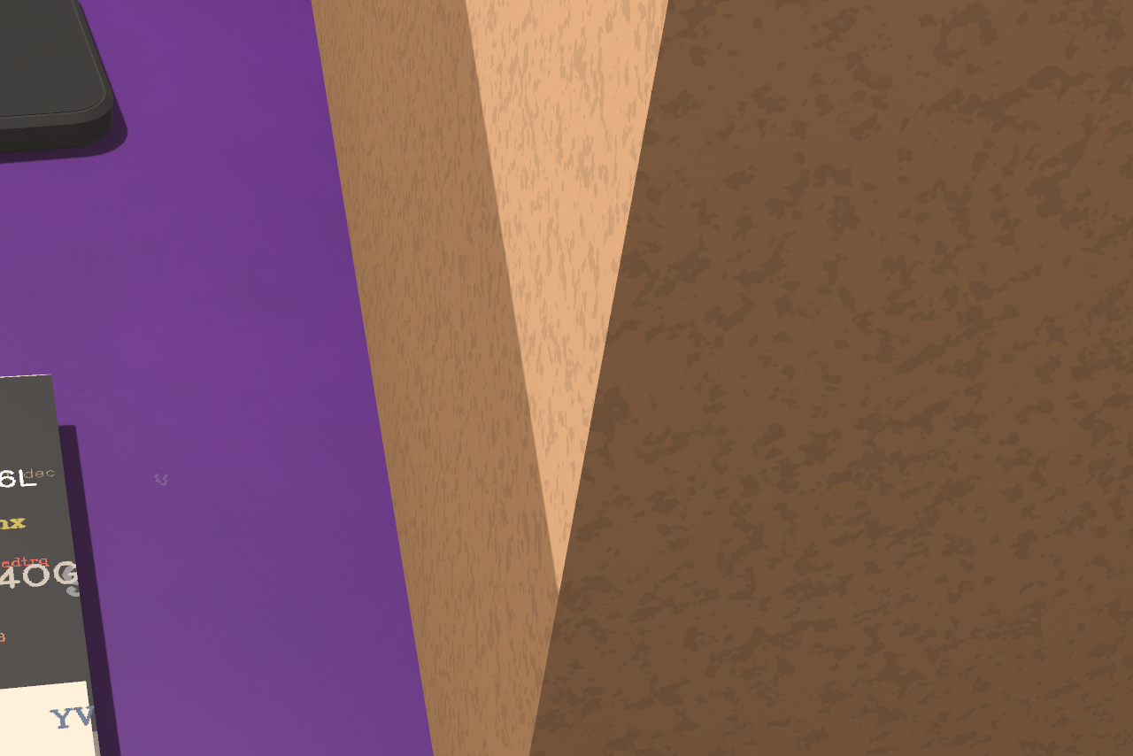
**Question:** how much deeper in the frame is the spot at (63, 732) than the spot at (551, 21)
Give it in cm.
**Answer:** 6.4cm.

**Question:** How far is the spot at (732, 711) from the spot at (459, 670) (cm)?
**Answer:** 5.6cm.

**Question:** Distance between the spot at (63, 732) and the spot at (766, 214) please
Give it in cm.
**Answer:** 14.5cm.

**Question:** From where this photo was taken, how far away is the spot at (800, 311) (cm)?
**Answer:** 21.3cm.

